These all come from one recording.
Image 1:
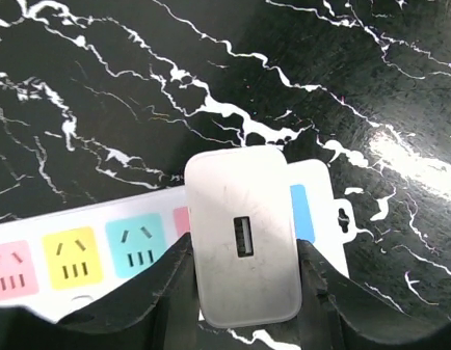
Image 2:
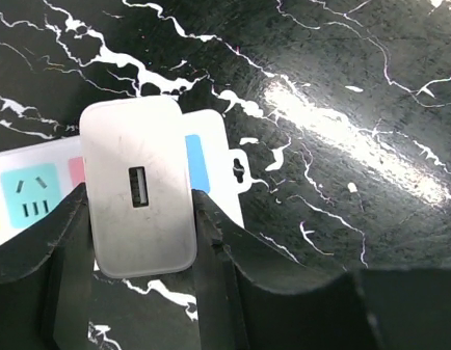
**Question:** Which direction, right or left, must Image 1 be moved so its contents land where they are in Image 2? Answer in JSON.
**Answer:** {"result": "left"}

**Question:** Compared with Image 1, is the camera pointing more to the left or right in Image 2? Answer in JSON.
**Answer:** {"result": "right"}

